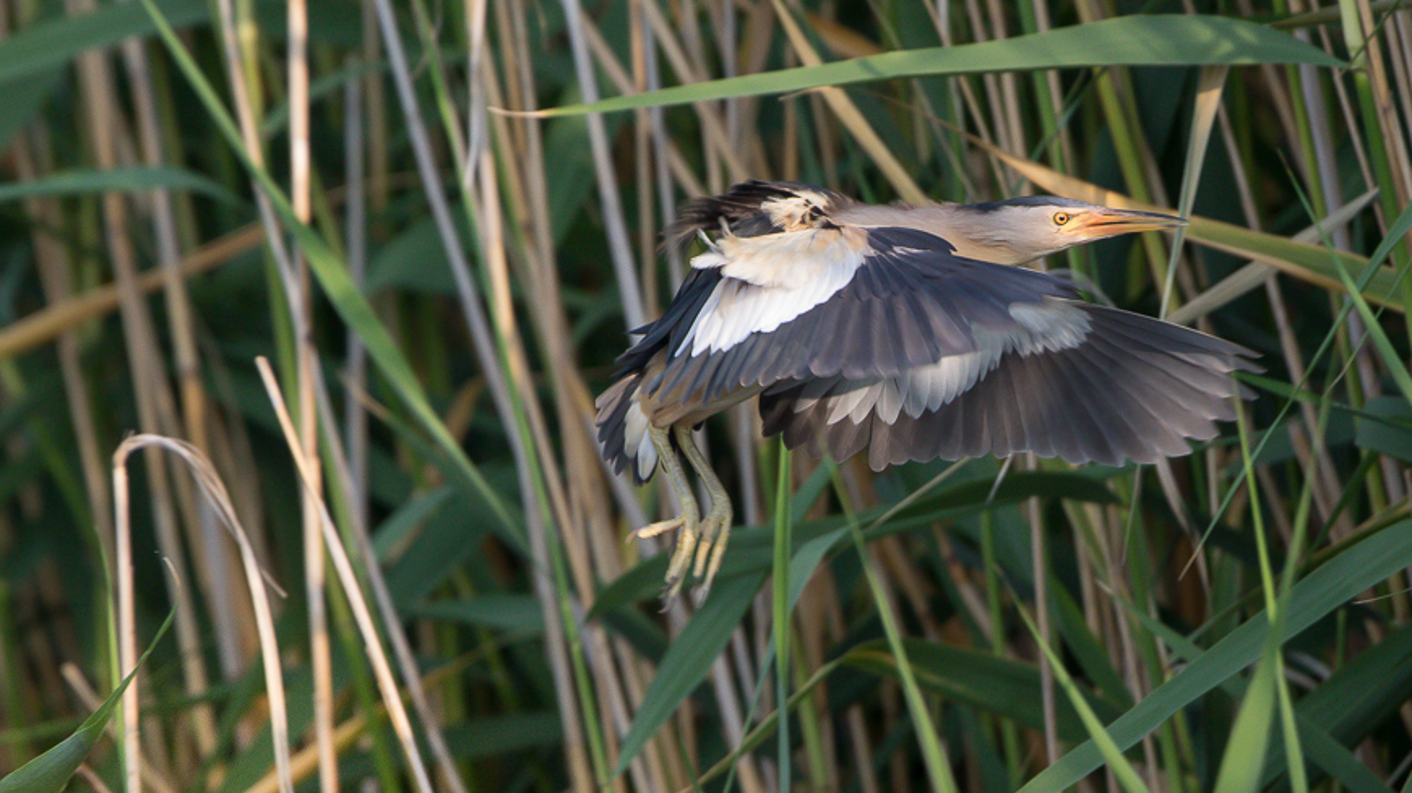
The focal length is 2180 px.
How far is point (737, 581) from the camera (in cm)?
99.5
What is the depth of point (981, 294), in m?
0.83
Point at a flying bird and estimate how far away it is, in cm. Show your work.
Location: (901, 346)
Endpoints: (622, 360), (1250, 351)
Apparent size = sqrt((1250 - 622)**2 + (360 - 351)**2) = 628 px
True size ~ 25.0 cm
Depth = focal length * true size / apparent size = 2180 * 25.0 / 628 = 86.8 cm
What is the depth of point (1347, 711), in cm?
90.8
